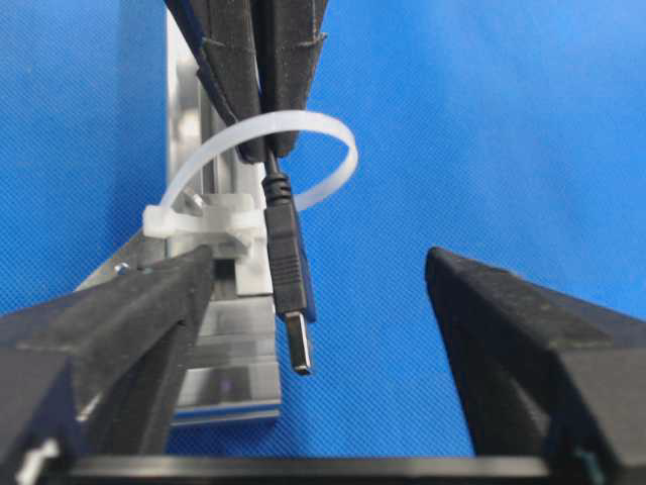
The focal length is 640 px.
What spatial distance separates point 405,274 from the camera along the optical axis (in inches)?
7.88

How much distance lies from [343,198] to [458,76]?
0.228 ft

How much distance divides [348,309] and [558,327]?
102mm

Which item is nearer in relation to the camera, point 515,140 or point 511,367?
point 511,367

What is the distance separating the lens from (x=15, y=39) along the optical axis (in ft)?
0.73

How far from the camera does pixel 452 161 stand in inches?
8.66

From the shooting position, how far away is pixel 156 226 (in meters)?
0.16

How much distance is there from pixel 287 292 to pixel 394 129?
3.84 inches

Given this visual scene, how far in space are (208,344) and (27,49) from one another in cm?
12.9

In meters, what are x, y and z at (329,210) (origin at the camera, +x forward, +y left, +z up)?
(0.207, -0.006, 0.009)

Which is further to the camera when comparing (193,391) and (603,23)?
(603,23)

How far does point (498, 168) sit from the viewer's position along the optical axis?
0.22m

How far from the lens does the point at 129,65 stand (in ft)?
0.73

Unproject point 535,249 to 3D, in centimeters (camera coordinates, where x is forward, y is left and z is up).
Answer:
(20.9, -7.3, -0.3)

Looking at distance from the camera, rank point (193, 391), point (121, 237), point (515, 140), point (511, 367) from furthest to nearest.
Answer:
point (515, 140) > point (121, 237) > point (193, 391) > point (511, 367)

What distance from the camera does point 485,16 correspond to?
0.823 feet

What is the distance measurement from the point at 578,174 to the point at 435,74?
0.204 feet

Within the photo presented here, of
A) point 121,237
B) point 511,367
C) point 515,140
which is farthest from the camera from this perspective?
point 515,140

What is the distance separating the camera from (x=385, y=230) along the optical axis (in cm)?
20.6

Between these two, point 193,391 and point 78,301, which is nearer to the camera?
point 78,301

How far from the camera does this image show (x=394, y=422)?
0.589 ft

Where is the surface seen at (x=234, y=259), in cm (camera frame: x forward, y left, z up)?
(17.1, 2.1, -0.6)

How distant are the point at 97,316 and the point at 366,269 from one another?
11.3 centimetres
